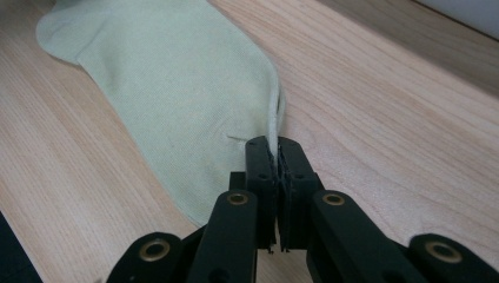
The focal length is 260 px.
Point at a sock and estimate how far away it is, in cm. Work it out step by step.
Pixel: (184, 74)
Opposite edges: (122, 119), (233, 24)
Span in the image = √((233 − 122)² + (119 − 24)²) = 146 px
Actual span ≈ 7.3 cm
Distance from the camera = focal length × actual span / span in the image = 260 × 7.3 / 146 = 13.0 cm
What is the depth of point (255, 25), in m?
0.142
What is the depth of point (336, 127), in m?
0.118
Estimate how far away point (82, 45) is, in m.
0.151
